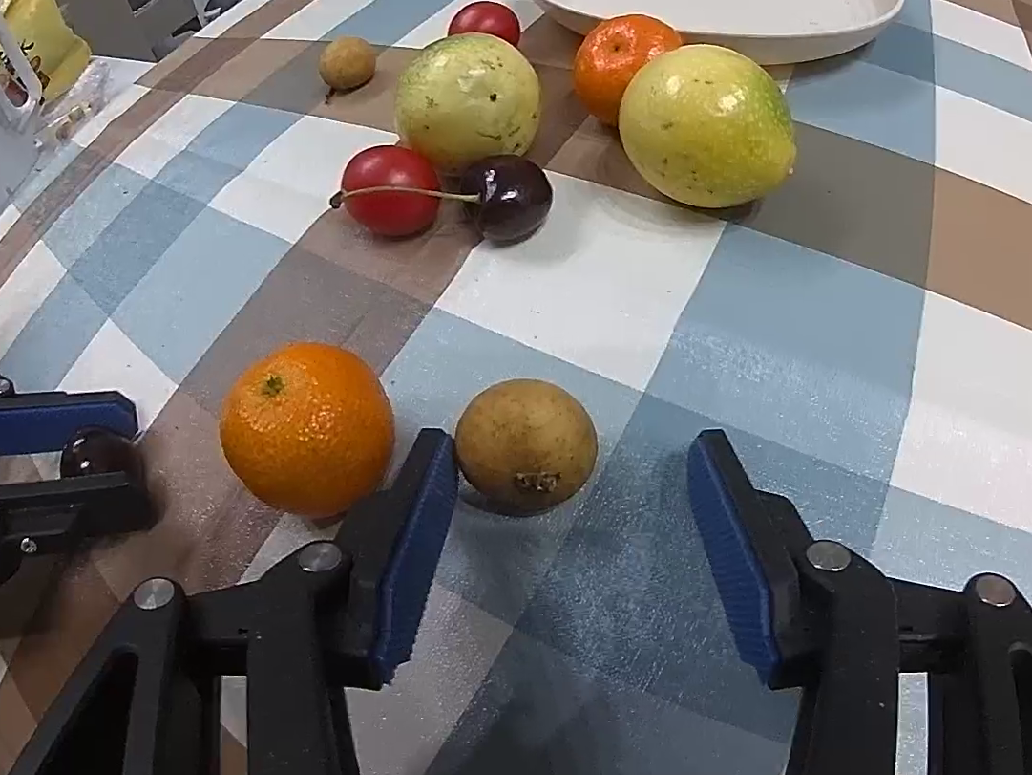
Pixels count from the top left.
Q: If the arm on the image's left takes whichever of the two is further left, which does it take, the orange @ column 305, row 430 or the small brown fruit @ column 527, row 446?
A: The orange
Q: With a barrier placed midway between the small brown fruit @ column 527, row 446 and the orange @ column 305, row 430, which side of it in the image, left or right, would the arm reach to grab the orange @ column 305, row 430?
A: Left
